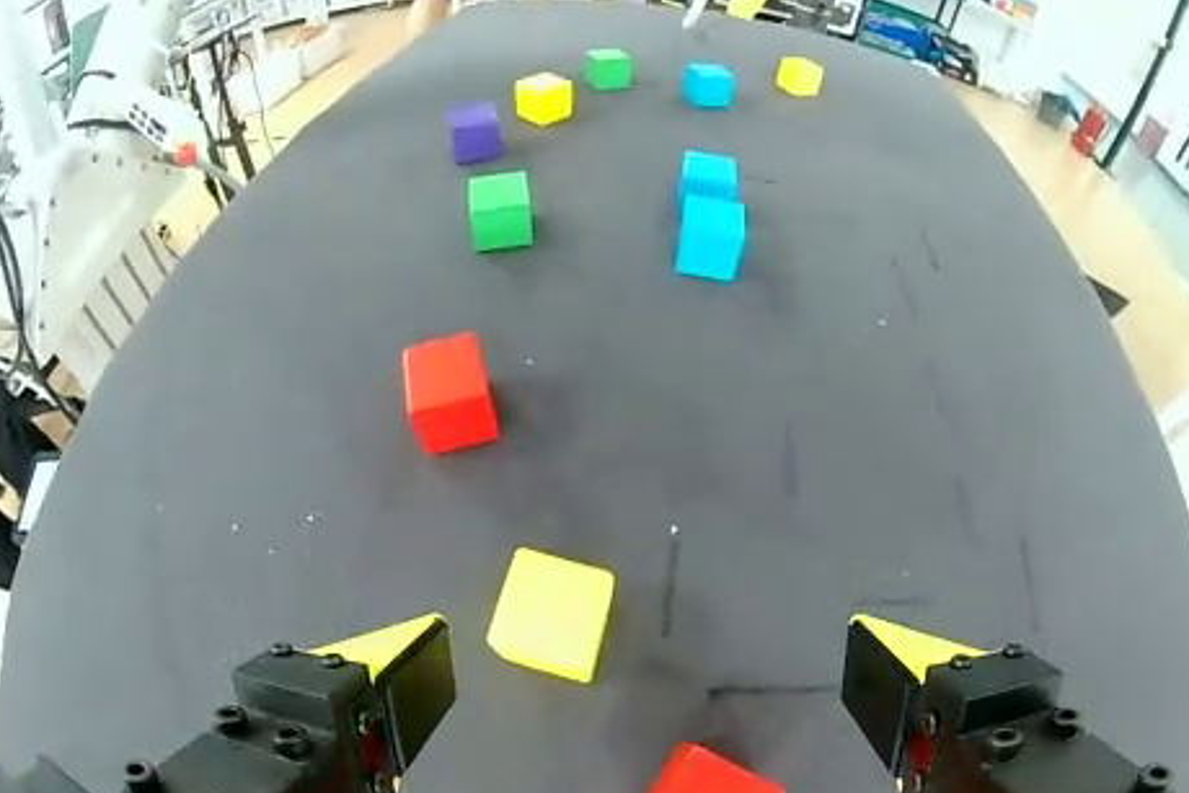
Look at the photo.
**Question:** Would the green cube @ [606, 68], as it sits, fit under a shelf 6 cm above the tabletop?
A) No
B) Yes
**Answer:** B

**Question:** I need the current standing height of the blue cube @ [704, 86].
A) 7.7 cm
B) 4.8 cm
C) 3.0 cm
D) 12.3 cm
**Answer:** C

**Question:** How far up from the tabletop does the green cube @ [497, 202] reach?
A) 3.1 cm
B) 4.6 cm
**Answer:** A

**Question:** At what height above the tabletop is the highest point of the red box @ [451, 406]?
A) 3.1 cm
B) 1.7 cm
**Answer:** A

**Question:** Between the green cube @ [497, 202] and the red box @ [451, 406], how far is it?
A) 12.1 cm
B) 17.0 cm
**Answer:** A

